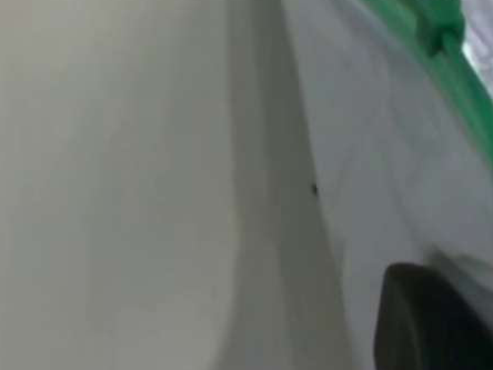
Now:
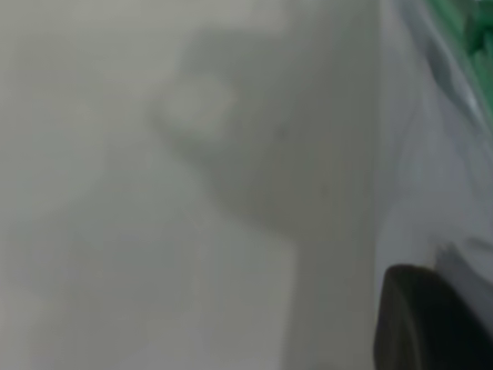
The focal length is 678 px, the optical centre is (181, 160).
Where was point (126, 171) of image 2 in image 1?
[6, 3]
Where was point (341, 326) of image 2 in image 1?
[220, 149]
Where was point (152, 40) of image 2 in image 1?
out of view
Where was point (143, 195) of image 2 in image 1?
[25, 27]
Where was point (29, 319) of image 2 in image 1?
out of view
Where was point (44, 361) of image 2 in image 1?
out of view
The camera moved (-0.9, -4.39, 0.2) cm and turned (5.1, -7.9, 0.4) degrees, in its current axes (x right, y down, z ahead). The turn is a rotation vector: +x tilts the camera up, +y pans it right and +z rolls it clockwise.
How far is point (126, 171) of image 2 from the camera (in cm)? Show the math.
Same point in image 1: (6, 3)
Lens distortion: small
With the camera's turn undone = (6, 3) rotated by (-5.1, 7.9, -0.4) degrees = (104, 70)
Disparity in y = 70 - 171 = -101 px
Pixels from centre = 70 - 160 = -90 px
Depth = (focal length · move down - pixels from centre · move ahead) / disparity = (678 · (-4.39) - (-90) · 0.2) / (-101) = (-2976.42 - (-18)) / (-101) = -2958.42 / (-101) = 29.3 cm
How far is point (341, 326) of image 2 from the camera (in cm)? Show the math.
Same point in image 1: (220, 149)
Lens distortion: small
With the camera's turn undone = (220, 149) rotated by (-5.1, 7.9, -0.4) degrees = (316, 209)
Disparity in y = 209 - 326 = -117 px
Pixels from centre = 209 - 160 = 49 px
Depth = (focal length · move down - pixels from centre · move ahead) / disparity = (678 · (-4.39) - 49 · 0.2) / (-117) = (-2976.42 - 9.8) / (-117) = -2986.22 / (-117) = 25.5 cm
